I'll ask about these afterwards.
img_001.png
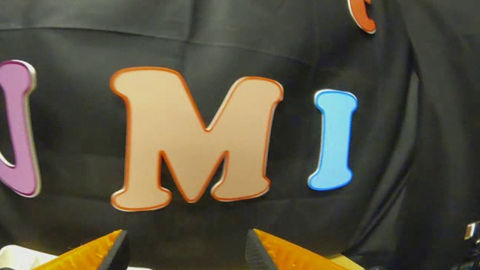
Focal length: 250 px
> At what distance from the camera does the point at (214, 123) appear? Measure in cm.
44.9 cm
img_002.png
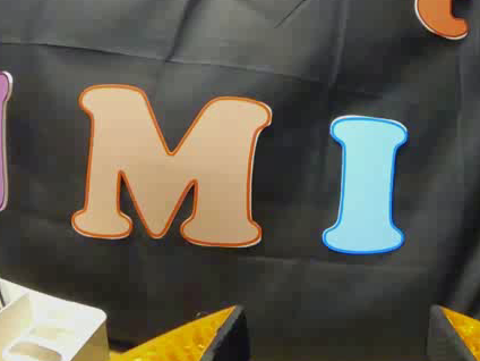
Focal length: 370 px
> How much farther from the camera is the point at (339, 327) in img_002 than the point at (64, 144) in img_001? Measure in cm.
29.8 cm
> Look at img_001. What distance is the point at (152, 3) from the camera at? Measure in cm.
39.8 cm
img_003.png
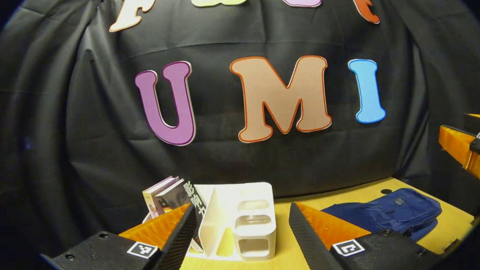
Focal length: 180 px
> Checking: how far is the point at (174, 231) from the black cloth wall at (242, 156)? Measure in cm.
55.6 cm
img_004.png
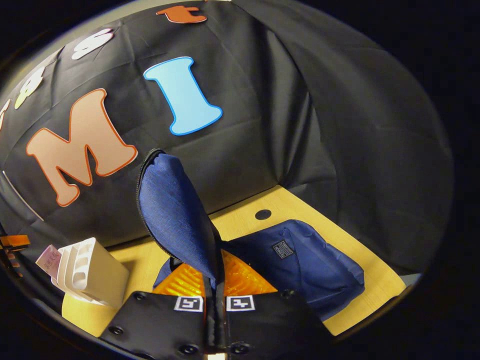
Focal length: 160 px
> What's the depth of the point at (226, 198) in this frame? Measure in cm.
52.7 cm
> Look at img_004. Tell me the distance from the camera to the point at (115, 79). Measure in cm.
23.5 cm
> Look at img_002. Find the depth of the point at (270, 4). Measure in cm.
68.8 cm
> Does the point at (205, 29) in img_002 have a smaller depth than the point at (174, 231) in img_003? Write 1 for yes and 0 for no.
0
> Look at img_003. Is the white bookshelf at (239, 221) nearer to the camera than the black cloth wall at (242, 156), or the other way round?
The white bookshelf
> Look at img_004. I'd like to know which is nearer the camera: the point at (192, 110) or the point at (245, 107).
The point at (192, 110)
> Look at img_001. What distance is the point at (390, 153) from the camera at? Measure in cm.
69.4 cm
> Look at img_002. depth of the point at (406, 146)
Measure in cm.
66.7 cm
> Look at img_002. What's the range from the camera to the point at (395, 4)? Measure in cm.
71.6 cm
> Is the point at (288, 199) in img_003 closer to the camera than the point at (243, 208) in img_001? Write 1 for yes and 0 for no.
0
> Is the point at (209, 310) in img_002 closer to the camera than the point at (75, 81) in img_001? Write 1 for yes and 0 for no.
0
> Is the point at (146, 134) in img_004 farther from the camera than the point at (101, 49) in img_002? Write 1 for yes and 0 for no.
0
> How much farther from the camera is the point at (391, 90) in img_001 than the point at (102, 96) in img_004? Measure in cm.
43.8 cm
